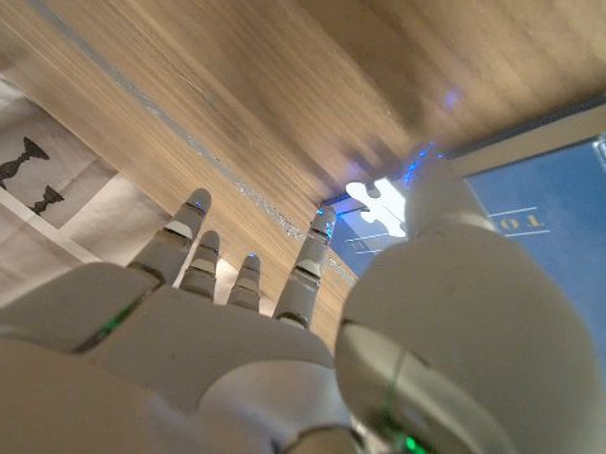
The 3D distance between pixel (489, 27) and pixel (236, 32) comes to 4.7 in.
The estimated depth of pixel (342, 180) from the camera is 7.8 in.
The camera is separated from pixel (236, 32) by 6.2 in.
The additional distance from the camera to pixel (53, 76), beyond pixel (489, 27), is 8.3 in.
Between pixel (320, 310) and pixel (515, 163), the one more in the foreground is pixel (515, 163).
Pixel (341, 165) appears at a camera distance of 7.5 in.
